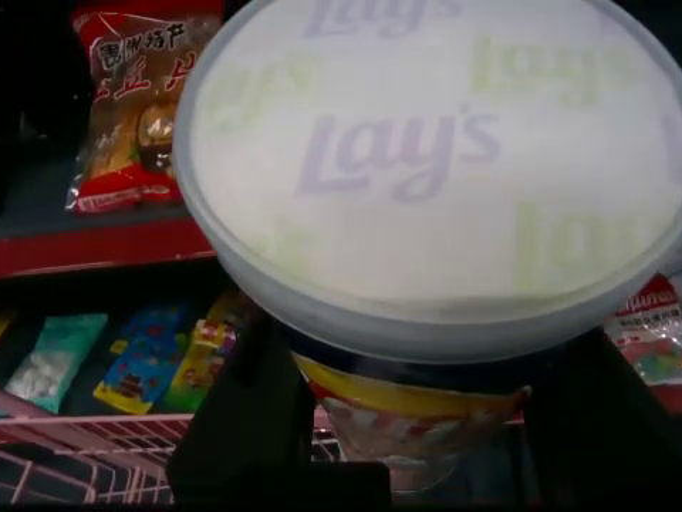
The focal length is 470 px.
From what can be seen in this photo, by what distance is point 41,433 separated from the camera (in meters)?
0.58

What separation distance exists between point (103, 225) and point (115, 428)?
0.823 feet

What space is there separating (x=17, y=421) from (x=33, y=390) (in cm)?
35.3

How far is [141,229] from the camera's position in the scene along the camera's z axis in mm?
466

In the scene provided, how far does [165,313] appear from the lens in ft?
3.08

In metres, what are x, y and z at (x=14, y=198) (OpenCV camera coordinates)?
(-0.381, -0.067, 0.572)

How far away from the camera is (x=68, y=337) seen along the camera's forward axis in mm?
951

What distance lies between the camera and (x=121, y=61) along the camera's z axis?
20.43 inches

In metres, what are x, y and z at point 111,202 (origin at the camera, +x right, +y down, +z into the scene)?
(-0.234, -0.055, 0.495)

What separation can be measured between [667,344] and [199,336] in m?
0.78

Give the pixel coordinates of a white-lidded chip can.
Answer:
(441,157)

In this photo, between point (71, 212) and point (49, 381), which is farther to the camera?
point (49, 381)

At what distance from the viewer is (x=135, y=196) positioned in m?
0.49

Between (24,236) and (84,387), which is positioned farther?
(84,387)

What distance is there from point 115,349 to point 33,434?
1.144ft

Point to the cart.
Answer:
(7, 455)

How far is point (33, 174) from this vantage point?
23.65 inches

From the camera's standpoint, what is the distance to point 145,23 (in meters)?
0.52
